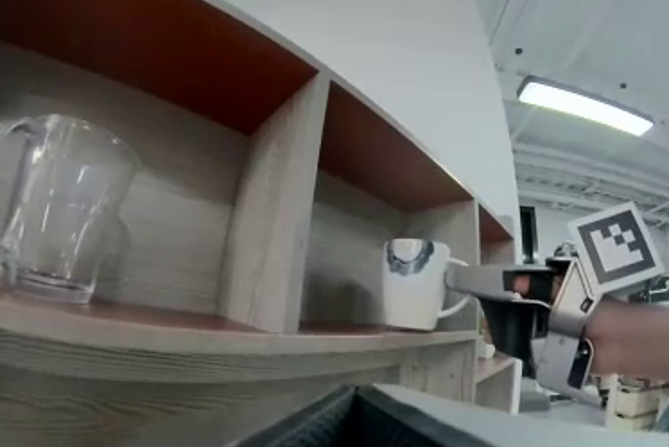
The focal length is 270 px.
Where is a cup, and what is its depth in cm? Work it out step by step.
Pixel: (415, 264)
Edge pixels: (425, 241), (425, 329)
Apparent span = 329 - 241 = 88 px
True span: about 9.5 cm
Distance from the camera = focal length * true span / apparent span = 270 * 9.5 / 88 = 29.1 cm
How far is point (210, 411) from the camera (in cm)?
23.3
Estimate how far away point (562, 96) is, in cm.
137.1
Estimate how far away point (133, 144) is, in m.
0.202
